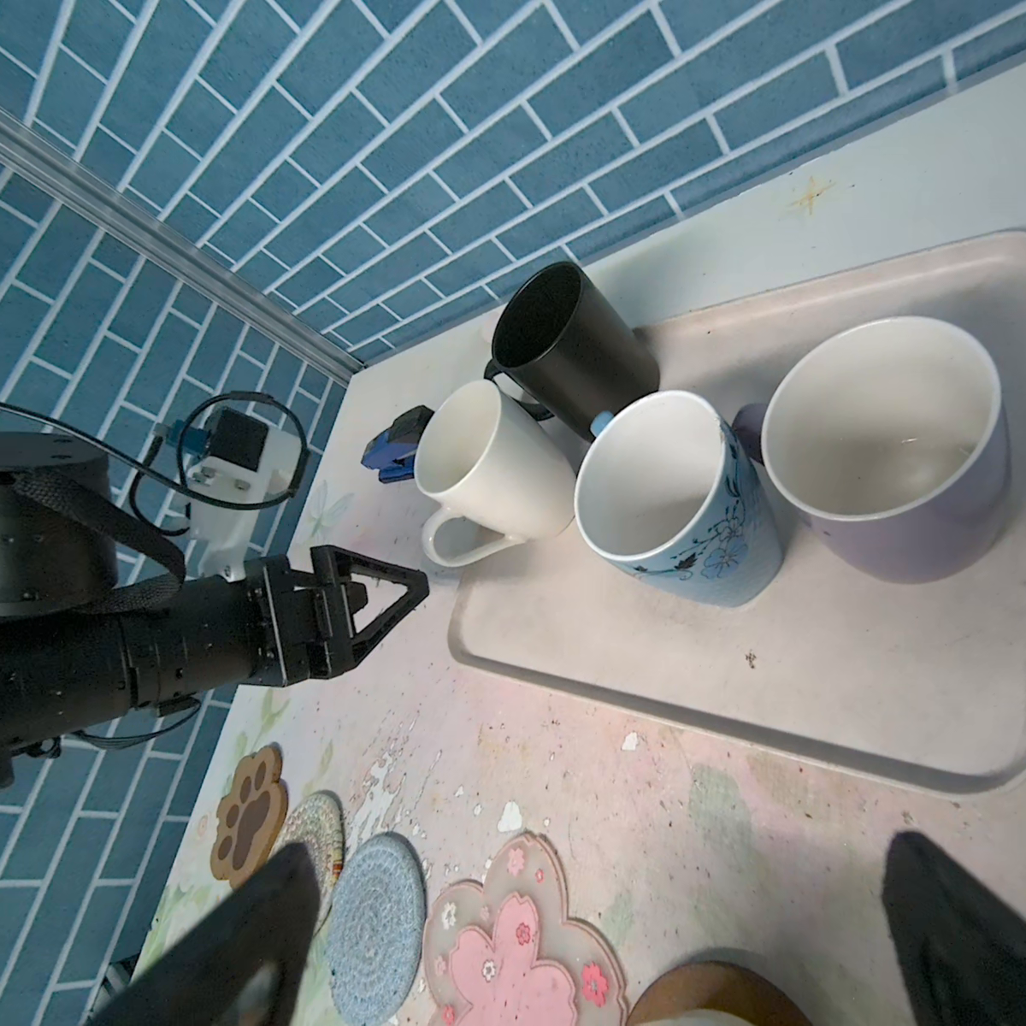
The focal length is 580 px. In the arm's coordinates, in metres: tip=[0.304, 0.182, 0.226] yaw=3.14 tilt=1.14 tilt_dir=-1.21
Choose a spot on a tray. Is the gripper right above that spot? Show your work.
Tray: pixel (896, 681)
Where the gripper would land: (902, 892)
Gap right in the image: about 0.019 m
Gap up in the image: about 0.079 m
Image right, in the arm's axes = (cos(yaw), sin(yaw)) = (cos(3.14), sin(3.14)) = (-1.000, 0.002)
Image up, in the arm's axes = (-sin(yaw), cos(yaw)) = (-0.002, -1.000)
Move = gap right * image right + gap up * image up = 0.019 * (-1.000, 0.002) + 0.079 * (-0.002, -1.000) = (-0.019, -0.079) m
New position = tip + move = (0.304, 0.182) + (-0.019, -0.079) = (0.285, 0.103) m
Length of the move = sqrt((-0.019)^2 + (-0.079)^2) = 0.081 m
Lined up (within 0.02 m)? 0.081 >= 0.02, so no
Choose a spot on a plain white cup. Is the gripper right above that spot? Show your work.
Plain white cup: pixel (491, 468)
Where the gripper would land: (902, 892)
Gap right in the image: about -0.156 m
Gap up in the image: about 0.215 m
Image right, in the arm's axes = (cos(yaw), sin(yaw)) = (cos(3.14), sin(3.14)) = (-1.000, 0.002)
Image up, in the arm's axes = (-sin(yaw), cos(yaw)) = (-0.002, -1.000)
Move = gap right * image right + gap up * image up = -0.156 * (-1.000, 0.002) + 0.215 * (-0.002, -1.000) = (0.156, -0.215) m
New position = tip + move = (0.304, 0.182) + (0.156, -0.215) = (0.460, -0.033) m
Length of the move = sqrt(0.156^2 + (-0.215)^2) = 0.266 m
Lined up (within 0.02 m)? 0.266 >= 0.02, so no
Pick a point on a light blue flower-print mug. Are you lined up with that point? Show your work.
Light blue flower-print mug: pixel (674, 446)
Where the gripper would land: (902, 892)
Gap right in the image: about -0.043 m
Gap up in the image: about 0.190 m
Image right, in the arm's axes = (cos(yaw), sin(yaw)) = (cos(3.14), sin(3.14)) = (-1.000, 0.002)
Image up, in the arm's axes = (-sin(yaw), cos(yaw)) = (-0.002, -1.000)
Move = gap right * image right + gap up * image up = -0.043 * (-1.000, 0.002) + 0.190 * (-0.002, -1.000) = (0.043, -0.190) m
New position = tip + move = (0.304, 0.182) + (0.043, -0.190) = (0.347, -0.008) m
Length of the move = sqrt(0.043^2 + (-0.190)^2) = 0.195 m
Lined up (within 0.02 m)? 0.195 >= 0.02, so no
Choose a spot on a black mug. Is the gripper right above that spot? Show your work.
Black mug: pixel (565, 347)
Where the gripper would land: (902, 892)
Gap right in the image: about -0.102 m
Gap up in the image: about 0.283 m
Image right, in the arm's axes = (cos(yaw), sin(yaw)) = (cos(3.14), sin(3.14)) = (-1.000, 0.002)
Image up, in the arm's axes = (-sin(yaw), cos(yaw)) = (-0.002, -1.000)
Move = gap right * image right + gap up * image up = -0.102 * (-1.000, 0.002) + 0.283 * (-0.002, -1.000) = (0.101, -0.283) m
New position = tip + move = (0.304, 0.182) + (0.101, -0.283) = (0.405, -0.101) m
Length of the move = sqrt(0.101^2 + (-0.283)^2) = 0.300 m
Lined up (within 0.02 m)? 0.300 >= 0.02, so no
